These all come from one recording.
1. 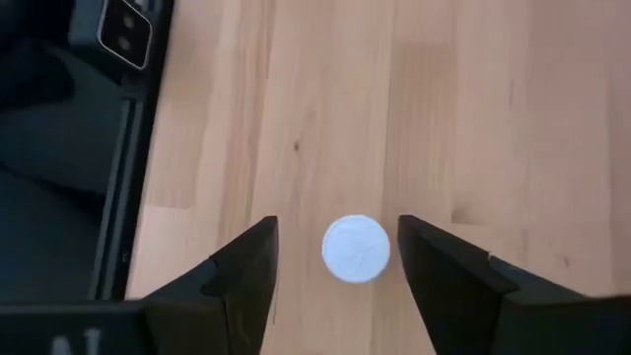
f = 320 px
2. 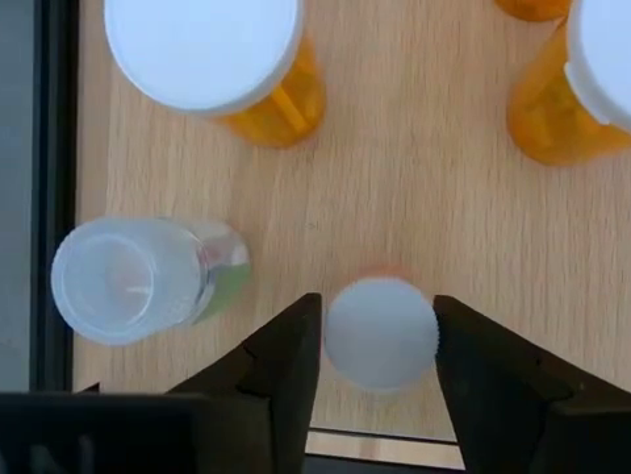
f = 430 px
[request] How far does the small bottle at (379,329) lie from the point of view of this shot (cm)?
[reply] Around 9.1 centimetres
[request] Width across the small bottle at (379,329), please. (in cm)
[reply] Around 2.5 centimetres
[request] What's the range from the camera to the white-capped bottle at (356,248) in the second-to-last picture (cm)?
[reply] Around 15.5 centimetres
